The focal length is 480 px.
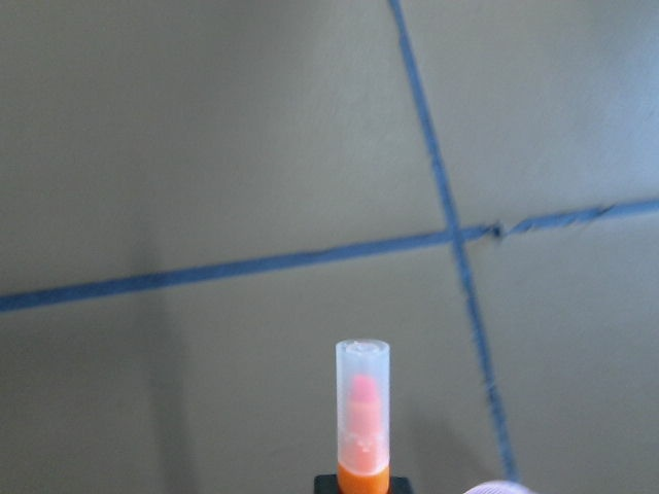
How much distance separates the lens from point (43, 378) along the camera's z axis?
30.3 cm

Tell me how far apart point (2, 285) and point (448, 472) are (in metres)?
0.333

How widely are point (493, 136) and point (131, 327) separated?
1.093 feet

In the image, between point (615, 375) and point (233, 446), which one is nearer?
point (233, 446)

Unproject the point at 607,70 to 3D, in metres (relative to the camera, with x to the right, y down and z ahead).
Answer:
(0.280, -0.182, 0.483)

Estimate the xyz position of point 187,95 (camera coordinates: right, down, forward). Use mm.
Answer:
(-113, -124, 382)

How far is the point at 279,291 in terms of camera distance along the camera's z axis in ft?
1.142

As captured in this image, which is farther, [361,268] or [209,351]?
[361,268]

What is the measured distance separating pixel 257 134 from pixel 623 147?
345 mm

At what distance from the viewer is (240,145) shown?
0.375 meters

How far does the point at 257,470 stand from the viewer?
0.315 metres

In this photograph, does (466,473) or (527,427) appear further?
(527,427)

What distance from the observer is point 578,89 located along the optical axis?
1.527 feet

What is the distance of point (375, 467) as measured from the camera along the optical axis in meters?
0.151

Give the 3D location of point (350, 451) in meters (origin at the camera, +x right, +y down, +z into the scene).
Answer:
(0.006, 0.062, 0.148)

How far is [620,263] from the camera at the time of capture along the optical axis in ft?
1.415

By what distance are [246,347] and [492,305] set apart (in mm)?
199

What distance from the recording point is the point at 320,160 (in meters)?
0.388

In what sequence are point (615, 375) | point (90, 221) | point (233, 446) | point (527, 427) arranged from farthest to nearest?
point (615, 375) > point (527, 427) > point (90, 221) > point (233, 446)

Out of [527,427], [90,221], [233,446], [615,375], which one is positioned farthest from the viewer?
[615,375]

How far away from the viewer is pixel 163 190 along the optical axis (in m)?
0.355

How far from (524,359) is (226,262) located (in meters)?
0.247

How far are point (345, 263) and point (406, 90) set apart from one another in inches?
6.84
